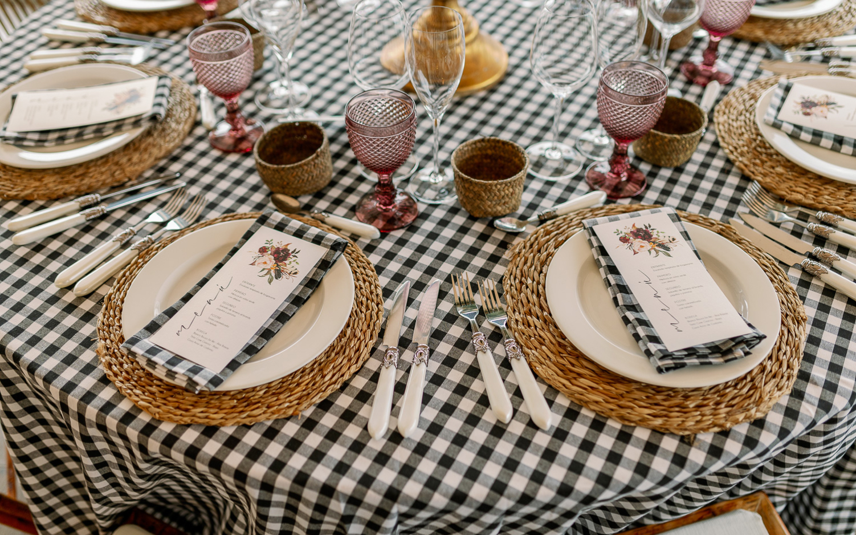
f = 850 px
The clear wine glass at pixel (435, 86) or the checkered napkin at pixel (264, 334), farther from camera?
The clear wine glass.
Work out how far the clear wine glass at pixel (435, 86) is from the white ceramic plate at pixel (611, 332). A rough figure will do.
37 centimeters.
Compute the norm of the vector from the dinner knife at pixel (85, 215) to the napkin under menu at pixel (237, 304). A rough figure will do.
28 centimeters.
